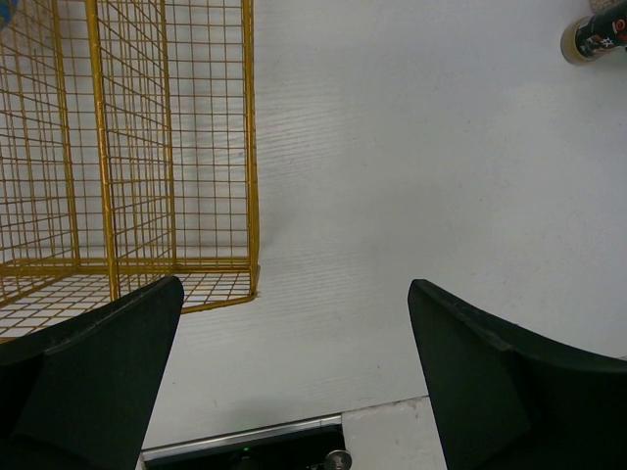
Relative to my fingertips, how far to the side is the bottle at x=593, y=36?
Right by 9.6 inches
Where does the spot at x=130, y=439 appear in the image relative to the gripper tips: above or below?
Below
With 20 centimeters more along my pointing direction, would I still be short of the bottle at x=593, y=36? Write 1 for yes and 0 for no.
1
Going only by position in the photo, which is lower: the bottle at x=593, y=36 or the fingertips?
The fingertips
